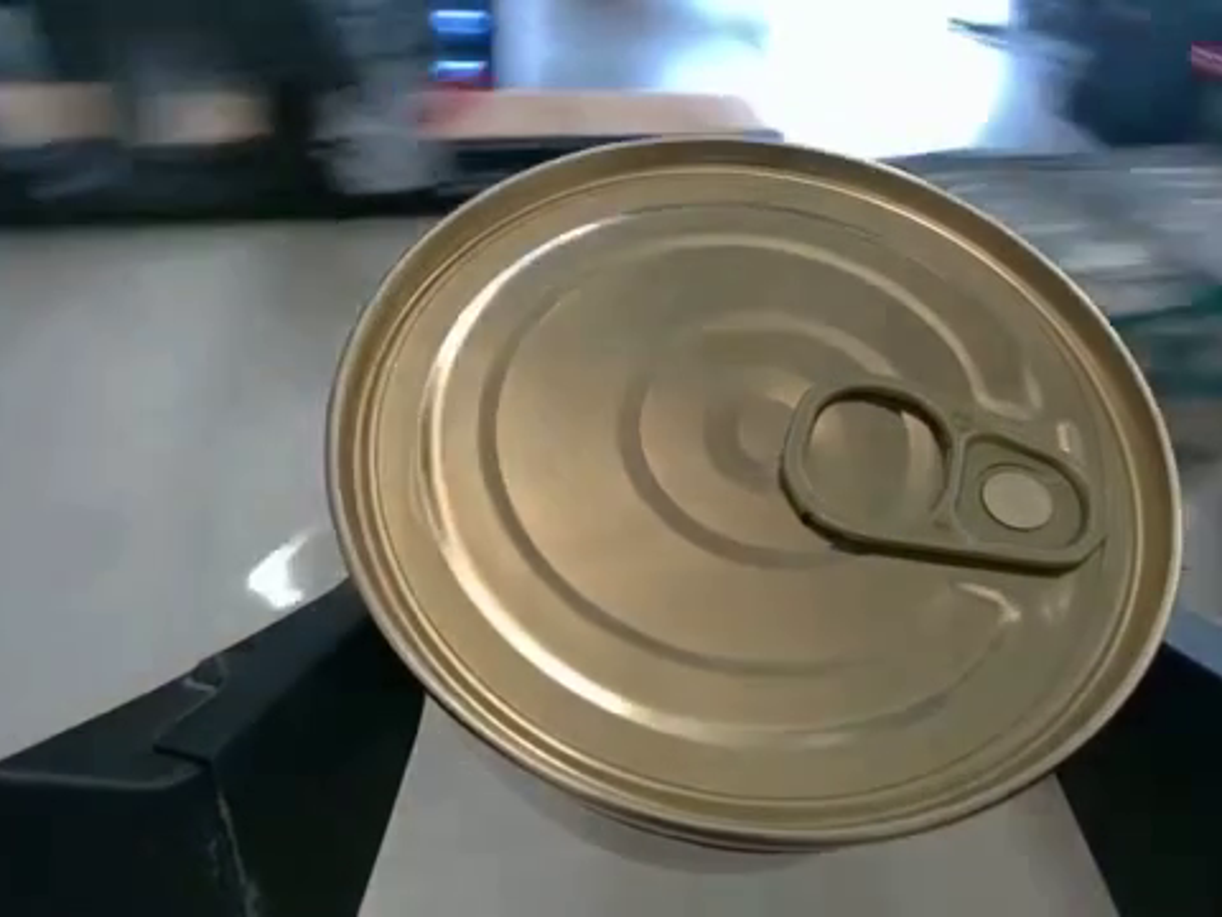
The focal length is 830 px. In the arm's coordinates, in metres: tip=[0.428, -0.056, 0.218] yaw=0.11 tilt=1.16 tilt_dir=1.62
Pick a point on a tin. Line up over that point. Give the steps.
Tin: pixel (754, 472)
Spot straight below the gripper: (740, 601)
Offset right in the image ≈ -0.005 m
Offset up in the image ≈ -0.005 m (measured in the arm's xy plane; from this camera angle, the point appears above the landing spot)
Image right, in the arm's axes = (cos(yaw), sin(yaw)) = (cos(0.11), sin(0.11)) = (0.994, 0.110)
Image up, in the arm's axes = (-sin(yaw), cos(yaw)) = (-0.110, 0.994)
Move = offset right × image right + offset up × image up = -0.005 × (0.994, 0.110) + (-0.005) × (-0.110, 0.994) = (-0.004, -0.006) m
Target = tip + move = (0.428, -0.056) + (-0.004, -0.006) = (0.424, -0.062) m
Distance to move = √((-0.004)² + (-0.006)²) = 0.007 m
Lined up to begin with (within 0.02 m)? 0.007 < 0.02, so yes
